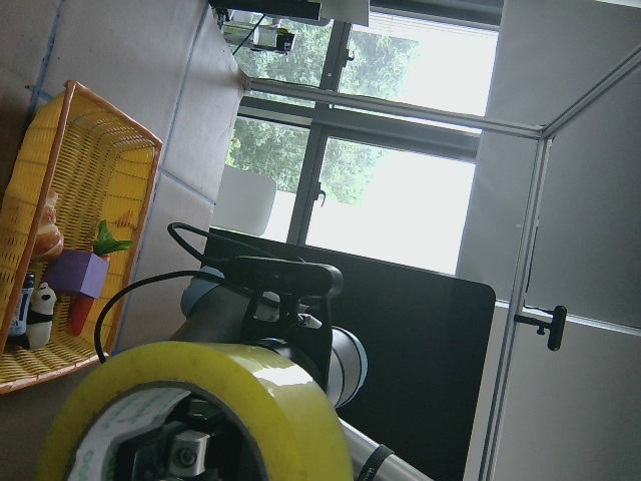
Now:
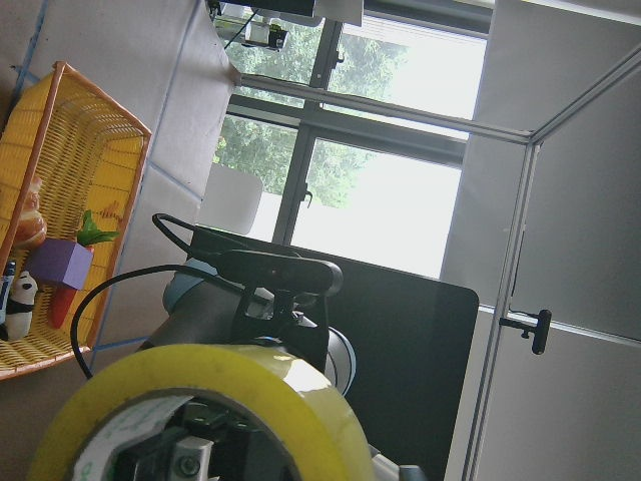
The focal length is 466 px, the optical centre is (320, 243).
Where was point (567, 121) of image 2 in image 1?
[578, 116]
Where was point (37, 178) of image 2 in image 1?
[53, 193]
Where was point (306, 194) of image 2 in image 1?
[320, 194]
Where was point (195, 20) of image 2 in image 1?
[203, 29]
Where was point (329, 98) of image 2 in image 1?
[339, 99]
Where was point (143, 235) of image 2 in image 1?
[158, 242]
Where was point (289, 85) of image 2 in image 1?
[299, 88]
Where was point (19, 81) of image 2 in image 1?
[33, 100]
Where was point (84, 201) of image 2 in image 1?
[99, 212]
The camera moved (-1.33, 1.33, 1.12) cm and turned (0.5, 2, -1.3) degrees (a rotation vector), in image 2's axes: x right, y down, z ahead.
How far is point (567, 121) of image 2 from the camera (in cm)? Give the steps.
Match in image 1: (578, 116)
Lens distortion: small
Corrected for the turn = (578, 116) rotated by (-0.5, -2, 1.3) degrees = (559, 128)
Disparity in x = 559 - 567 = -8 px, too small to triangulate
Depth ~ 116.8 cm
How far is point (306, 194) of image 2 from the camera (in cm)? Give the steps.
Match in image 1: (320, 194)
Lens distortion: small
Corrected for the turn = (320, 194) rotated by (-0.5, -2, 1.3) degrees = (305, 198)
Disparity in y = 198 - 194 = 4 px, too small to triangulate
Depth ~ 284.7 cm
